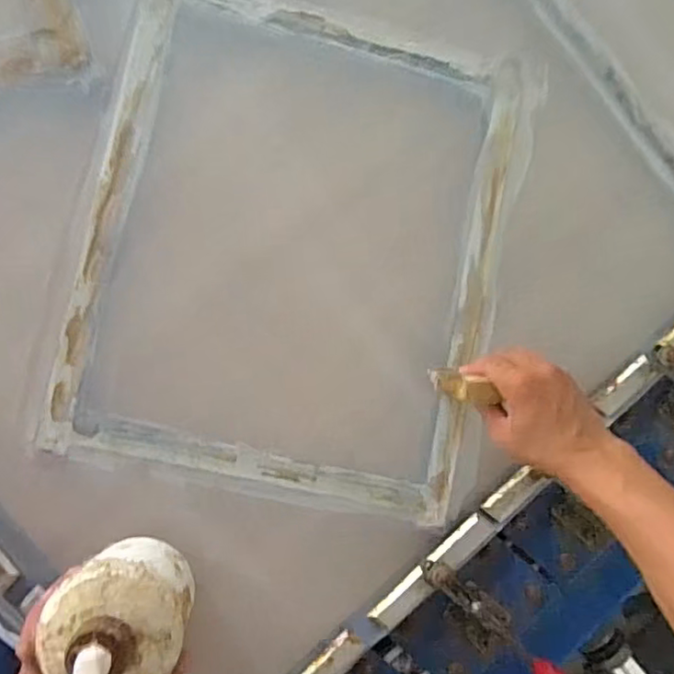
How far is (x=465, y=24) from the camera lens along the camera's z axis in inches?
27.53

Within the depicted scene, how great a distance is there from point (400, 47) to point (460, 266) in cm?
23.6

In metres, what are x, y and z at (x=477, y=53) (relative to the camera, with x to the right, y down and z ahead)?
(0.145, -0.284, 0.694)

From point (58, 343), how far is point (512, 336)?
0.44 metres

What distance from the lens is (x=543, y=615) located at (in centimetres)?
59.1

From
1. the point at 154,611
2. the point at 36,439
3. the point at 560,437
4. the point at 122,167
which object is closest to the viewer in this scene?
the point at 154,611

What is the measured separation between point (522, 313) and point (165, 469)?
15.34 inches

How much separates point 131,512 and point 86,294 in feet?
0.68

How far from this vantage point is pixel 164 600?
0.38m

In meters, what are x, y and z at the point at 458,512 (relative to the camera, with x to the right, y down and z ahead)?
(0.120, 0.179, 0.582)

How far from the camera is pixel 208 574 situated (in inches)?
20.84

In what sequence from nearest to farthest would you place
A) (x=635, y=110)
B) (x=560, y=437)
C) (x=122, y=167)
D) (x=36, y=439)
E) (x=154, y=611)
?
(x=154, y=611) < (x=560, y=437) < (x=36, y=439) < (x=122, y=167) < (x=635, y=110)

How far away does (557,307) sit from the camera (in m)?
0.65

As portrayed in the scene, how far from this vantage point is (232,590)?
1.753ft

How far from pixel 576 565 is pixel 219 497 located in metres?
0.38

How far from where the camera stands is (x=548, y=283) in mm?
654

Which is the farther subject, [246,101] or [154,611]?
[246,101]

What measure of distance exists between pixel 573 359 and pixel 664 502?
9.77 inches

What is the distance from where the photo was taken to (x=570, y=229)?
0.66 metres

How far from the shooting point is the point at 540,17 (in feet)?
2.35

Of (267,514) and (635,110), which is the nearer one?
(267,514)

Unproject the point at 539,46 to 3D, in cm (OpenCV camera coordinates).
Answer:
(21.1, -29.5, 70.6)

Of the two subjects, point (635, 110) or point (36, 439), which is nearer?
point (36, 439)
